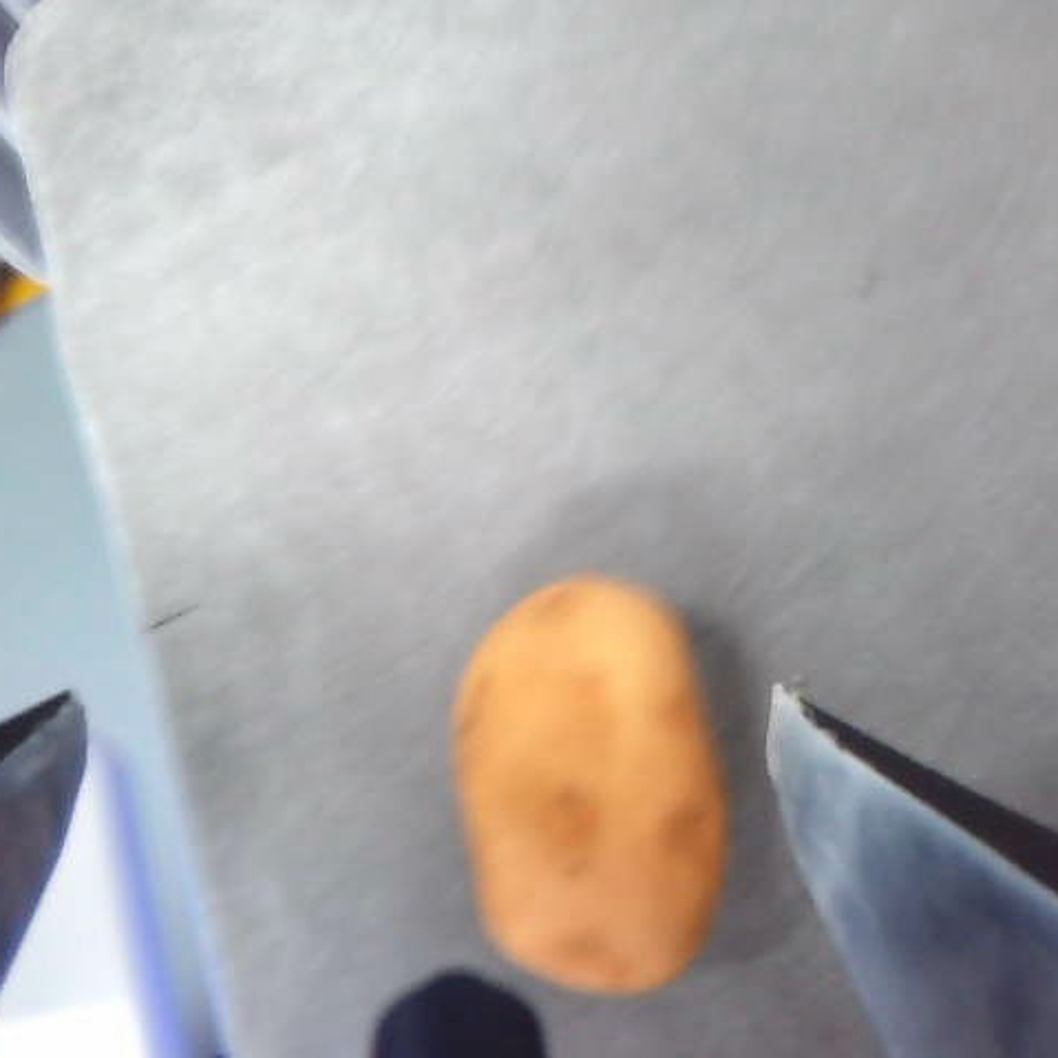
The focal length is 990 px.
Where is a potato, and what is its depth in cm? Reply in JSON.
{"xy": [584, 743], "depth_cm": 22.1}
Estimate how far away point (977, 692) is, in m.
0.255
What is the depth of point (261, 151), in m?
0.410
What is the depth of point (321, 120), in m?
0.406
